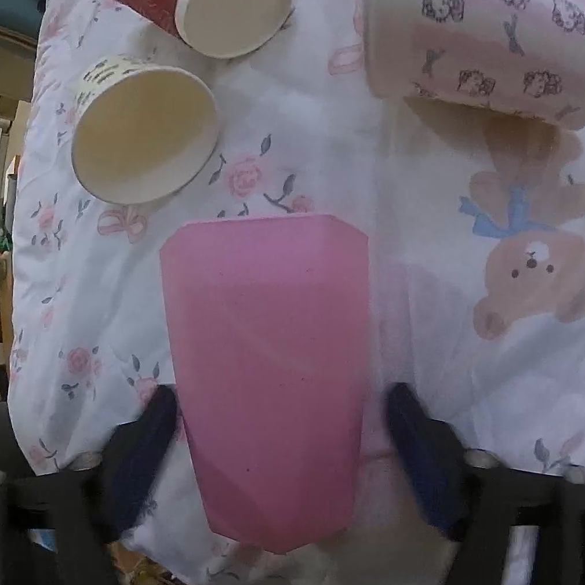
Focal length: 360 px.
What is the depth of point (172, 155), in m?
0.16
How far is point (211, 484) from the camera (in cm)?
9.8
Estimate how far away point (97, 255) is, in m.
0.20
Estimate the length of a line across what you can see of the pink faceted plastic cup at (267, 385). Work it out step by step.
Real span ≈ 5.6 cm
Opposite edges: (177, 391), (366, 379)
Apparent span = sqrt((366 - 177)^2 + (391 - 379)^2) = 189 px
